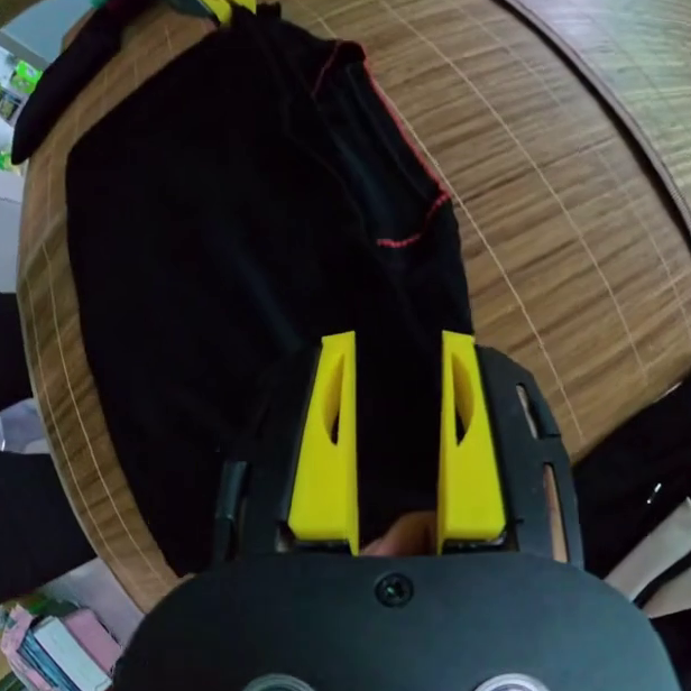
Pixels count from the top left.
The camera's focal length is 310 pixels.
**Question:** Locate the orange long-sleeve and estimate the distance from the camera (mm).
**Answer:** Orange long-sleeve not found.

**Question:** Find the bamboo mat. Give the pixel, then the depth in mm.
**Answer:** (589, 177), 150 millimetres

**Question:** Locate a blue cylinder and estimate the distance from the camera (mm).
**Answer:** Not in view.

